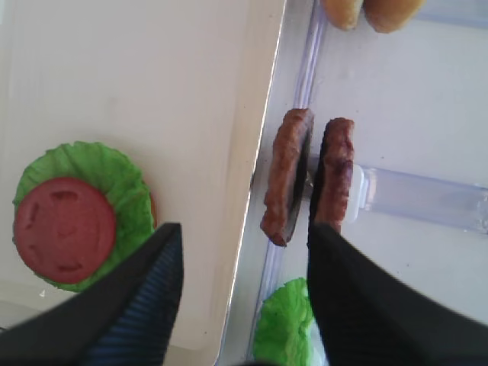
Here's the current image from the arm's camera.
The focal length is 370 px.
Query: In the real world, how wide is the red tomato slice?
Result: 79 millimeters
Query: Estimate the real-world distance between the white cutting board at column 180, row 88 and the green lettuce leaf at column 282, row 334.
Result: 210 millimeters
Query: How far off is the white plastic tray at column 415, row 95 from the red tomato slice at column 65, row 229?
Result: 286 millimeters
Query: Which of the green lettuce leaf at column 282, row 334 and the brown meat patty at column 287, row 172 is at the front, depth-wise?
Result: the brown meat patty
